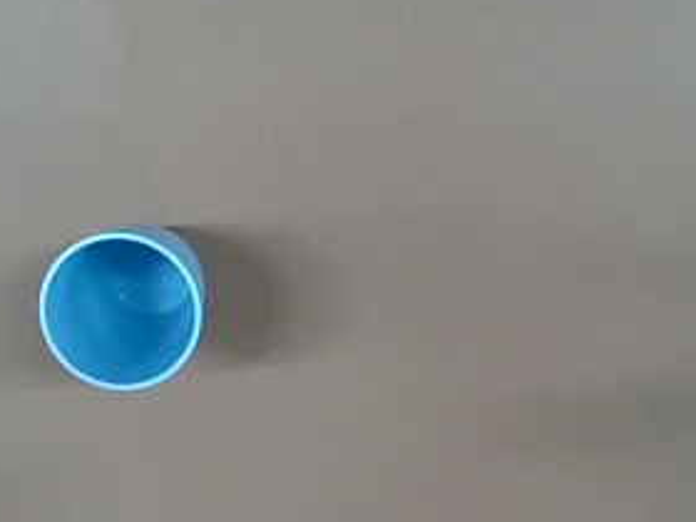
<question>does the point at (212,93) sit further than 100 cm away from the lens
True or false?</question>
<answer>False</answer>
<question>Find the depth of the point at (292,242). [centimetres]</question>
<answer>Looks like 56.7 cm.</answer>
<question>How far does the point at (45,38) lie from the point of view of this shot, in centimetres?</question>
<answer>Estimated at 54.6 cm.</answer>
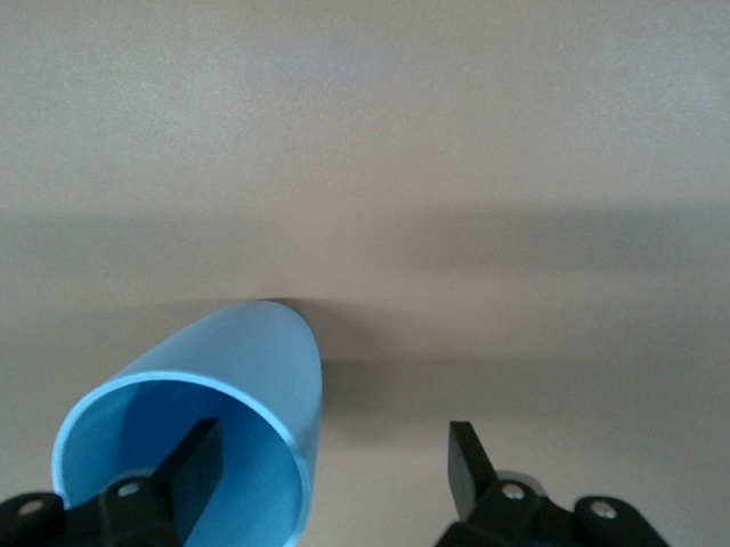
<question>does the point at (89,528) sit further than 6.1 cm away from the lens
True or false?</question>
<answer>True</answer>
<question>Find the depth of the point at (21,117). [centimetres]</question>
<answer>Looks like 21.1 cm.</answer>
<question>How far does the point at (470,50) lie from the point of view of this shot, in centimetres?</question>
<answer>Estimated at 19.1 cm.</answer>
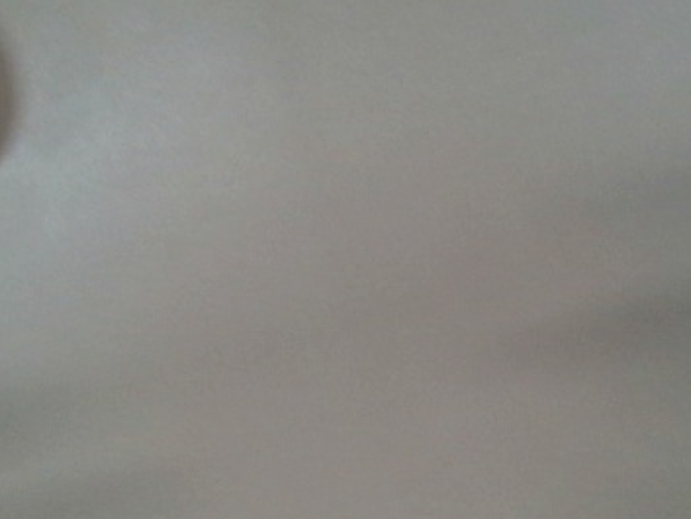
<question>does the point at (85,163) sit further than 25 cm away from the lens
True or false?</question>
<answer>True</answer>
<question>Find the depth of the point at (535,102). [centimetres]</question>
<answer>Looks like 51.0 cm.</answer>
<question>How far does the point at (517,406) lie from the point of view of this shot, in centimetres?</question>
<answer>Estimated at 54.8 cm.</answer>
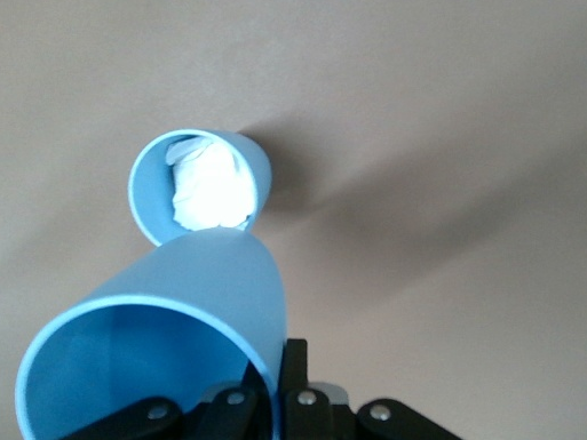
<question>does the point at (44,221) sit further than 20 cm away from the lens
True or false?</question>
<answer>True</answer>
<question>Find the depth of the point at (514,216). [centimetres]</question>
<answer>Looks like 34.1 cm.</answer>
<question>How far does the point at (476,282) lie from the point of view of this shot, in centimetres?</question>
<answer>Estimated at 35.9 cm.</answer>
